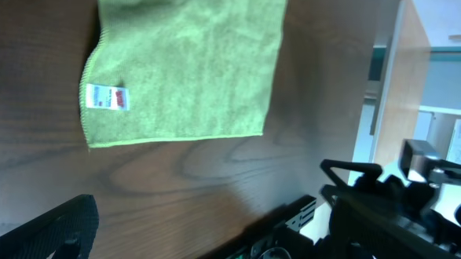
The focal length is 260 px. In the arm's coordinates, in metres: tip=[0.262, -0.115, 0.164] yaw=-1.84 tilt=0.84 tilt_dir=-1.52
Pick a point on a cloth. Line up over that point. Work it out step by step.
Cloth: pixel (188, 47)
Spot straight below the gripper: (58, 124)
Error right in the image ≈ 0.142 m
Error up in the image ≈ 0.068 m
Image right, in the arm's axes = (cos(yaw), sin(yaw)) = (cos(-1.84), sin(-1.84)) = (-0.266, -0.964)
Image up, in the arm's axes = (-sin(yaw), cos(yaw)) = (0.964, -0.266)
Move = error right × image right + error up × image up = 0.142 × (-0.266, -0.964) + 0.068 × (0.964, -0.266) = (0.028, -0.155) m
Target = tip + move = (0.262, -0.115) + (0.028, -0.155) = (0.290, -0.270) m
Length of the move = √(0.028² + (-0.155)²) = 0.158 m
Lined up to begin with (within 0.02 m)? 0.158 ≥ 0.02, so no
